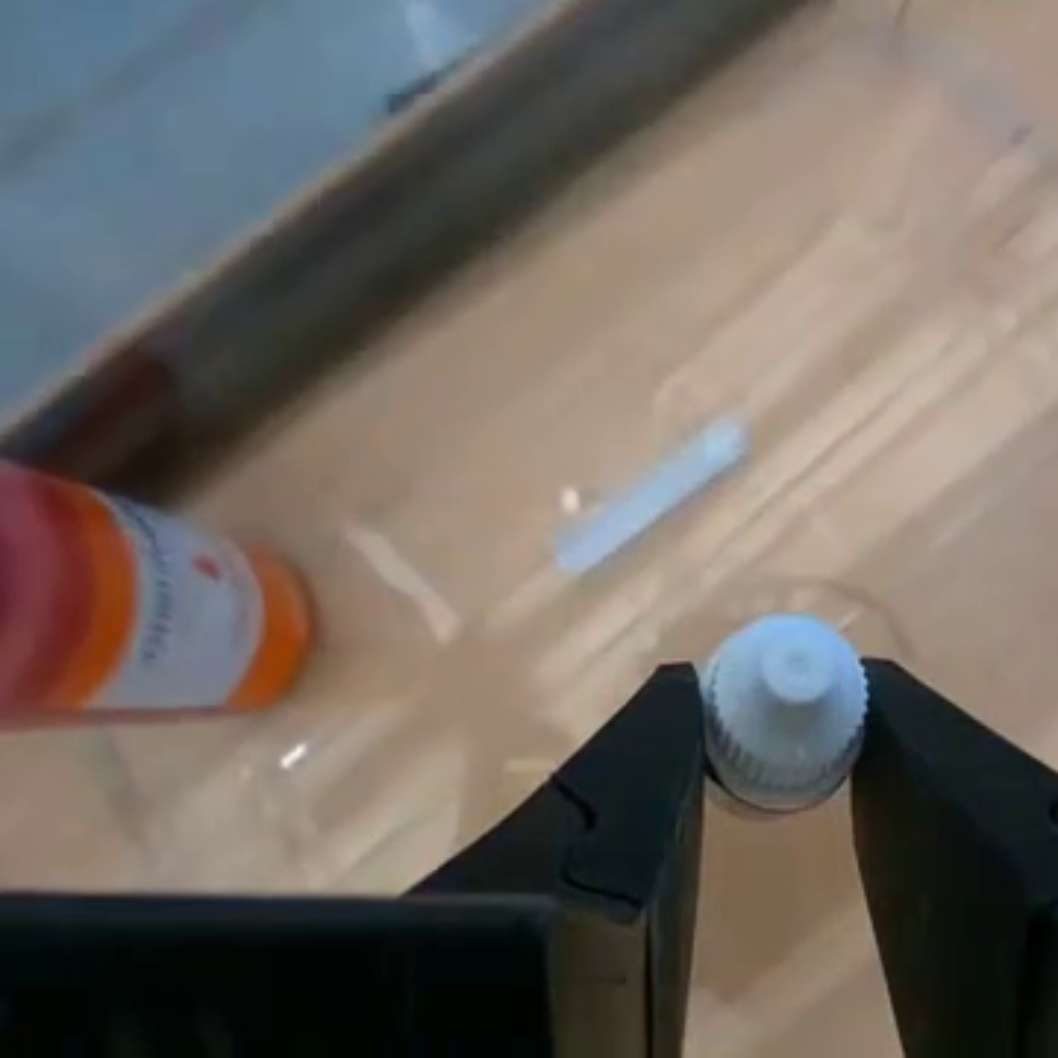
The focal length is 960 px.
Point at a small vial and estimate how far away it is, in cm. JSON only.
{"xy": [783, 709], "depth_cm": 8.8}
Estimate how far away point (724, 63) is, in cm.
20.8
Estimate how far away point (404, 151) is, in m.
0.19
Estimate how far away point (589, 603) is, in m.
0.19
